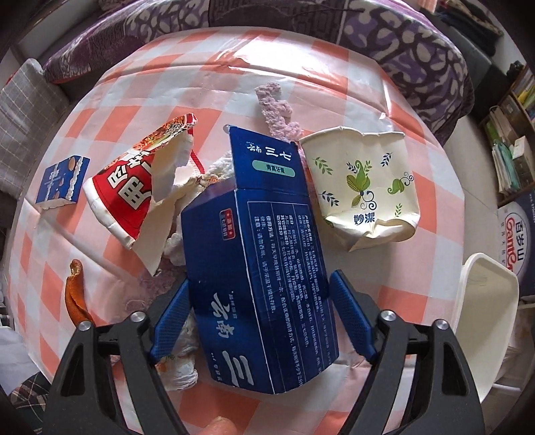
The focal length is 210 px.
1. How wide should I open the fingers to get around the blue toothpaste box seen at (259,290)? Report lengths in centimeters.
Close to 7.6 centimeters.
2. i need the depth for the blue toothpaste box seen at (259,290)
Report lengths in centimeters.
About 8.5 centimeters.
